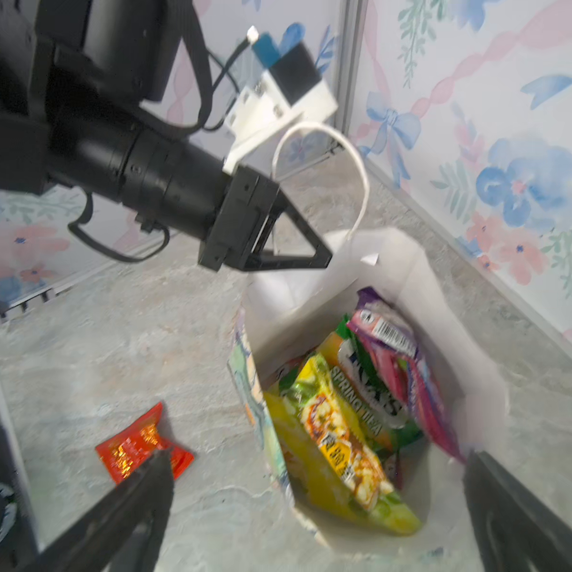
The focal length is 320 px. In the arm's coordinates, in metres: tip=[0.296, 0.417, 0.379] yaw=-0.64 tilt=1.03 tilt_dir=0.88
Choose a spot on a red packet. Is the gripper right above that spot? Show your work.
Red packet: pixel (127, 449)
Where the gripper would land: (298, 490)
Gap right in the image ≈ -0.209 m
Gap up in the image ≈ 0.046 m
Image right, in the arm's axes = (cos(yaw), sin(yaw)) = (cos(-0.64), sin(-0.64)) = (0.802, -0.597)
Image up, in the arm's axes = (-sin(yaw), cos(yaw)) = (0.597, 0.802)
Move = gap right × image right + gap up × image up = -0.209 × (0.802, -0.597) + 0.046 × (0.597, 0.802) = (-0.140, 0.162) m
New position = tip + move = (0.296, 0.417) + (-0.140, 0.162) = (0.156, 0.579) m
Length of the move = √((-0.140)² + 0.162²) = 0.214 m
Lined up (within 0.02 m)? 0.214 ≥ 0.02, so no
